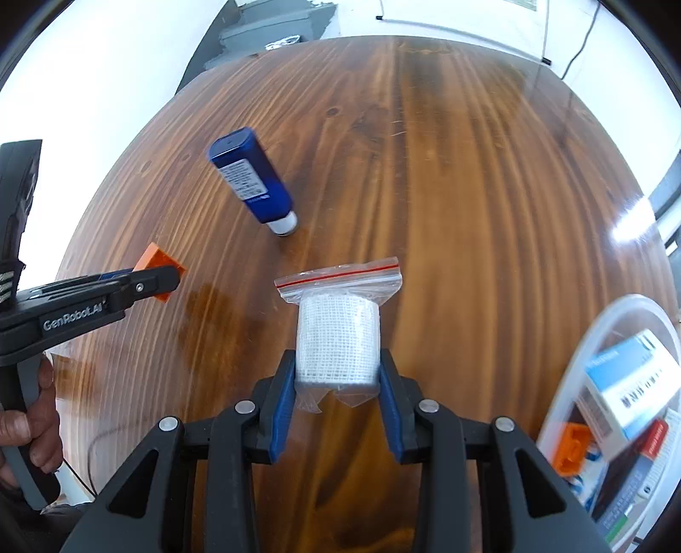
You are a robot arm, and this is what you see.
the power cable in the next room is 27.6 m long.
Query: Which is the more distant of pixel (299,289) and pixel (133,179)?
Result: pixel (133,179)
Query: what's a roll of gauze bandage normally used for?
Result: wrapping and covering wounds
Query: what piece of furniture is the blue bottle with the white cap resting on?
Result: a wooden table
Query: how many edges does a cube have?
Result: 12 edges
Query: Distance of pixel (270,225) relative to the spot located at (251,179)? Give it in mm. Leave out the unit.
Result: 47
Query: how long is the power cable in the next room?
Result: 27.6 m
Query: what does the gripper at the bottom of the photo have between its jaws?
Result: it's holding a clear zip bag with a white gauze-like roll inside.
